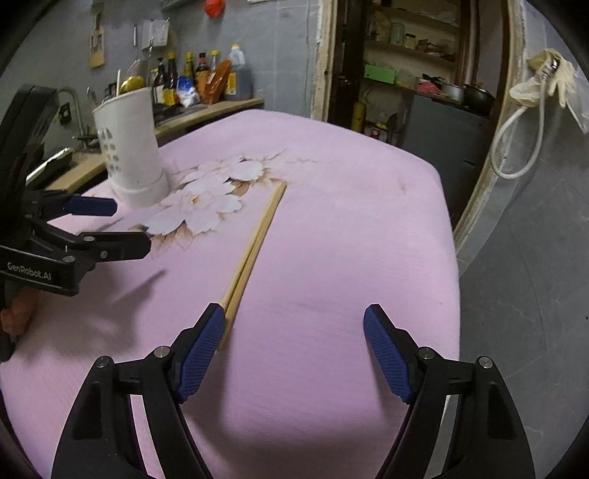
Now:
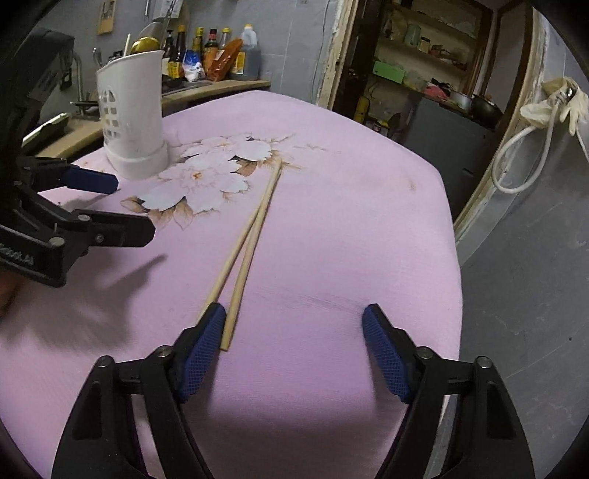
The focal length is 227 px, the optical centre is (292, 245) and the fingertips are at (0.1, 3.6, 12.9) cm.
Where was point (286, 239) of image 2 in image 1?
[281, 250]
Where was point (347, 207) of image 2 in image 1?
[339, 214]
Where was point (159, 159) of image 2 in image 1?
[159, 188]
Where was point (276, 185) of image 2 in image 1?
[269, 201]
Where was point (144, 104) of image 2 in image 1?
[139, 139]
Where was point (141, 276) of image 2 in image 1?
[144, 291]
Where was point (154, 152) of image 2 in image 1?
[154, 181]
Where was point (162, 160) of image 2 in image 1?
[163, 189]
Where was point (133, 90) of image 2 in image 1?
[128, 127]
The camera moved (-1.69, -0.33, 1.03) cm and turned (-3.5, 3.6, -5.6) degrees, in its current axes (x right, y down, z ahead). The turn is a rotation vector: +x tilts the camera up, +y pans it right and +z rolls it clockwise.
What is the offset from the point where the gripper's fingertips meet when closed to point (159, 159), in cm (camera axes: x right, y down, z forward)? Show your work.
In image 1: (159, 188)
Lens distortion: too large to triangulate
Depth by eye ≈ 19.5 cm
Right of the camera ≈ -13.9 cm
Down from the camera ≈ -9.0 cm
Offset = (right, down, depth) - fingertips = (-13.9, -9.0, 19.5) - (0.1, 3.6, 12.9) = (-14.0, -12.6, 6.6) cm
Is that point where the fingertips would close? no
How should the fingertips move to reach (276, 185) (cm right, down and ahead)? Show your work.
In image 1: (269, 201)
Lens distortion: small
With the camera's turn undone = (269, 201) rotated by (3.5, -3.6, 5.6) degrees = (259, 183)
Shift in x = 259 - 276 = -17 px
Pixels from centre = 259 - 292 = -33 px
Depth = (focal length * move right - pixels from centre * move ahead) / shift = (227 * (-1.69) - (-33) * 1.03) / (-17) = (-383.63 - (-33.99)) / (-17) = -349.64 / (-17) = 20.6 cm
Right of the camera ≈ -1.5 cm
Down from the camera ≈ -5.6 cm
Offset = (right, down, depth) - fingertips = (-1.5, -5.6, 20.6) - (0.1, 3.6, 12.9) = (-1.6, -9.2, 7.7) cm
Is that point where the fingertips would close? no
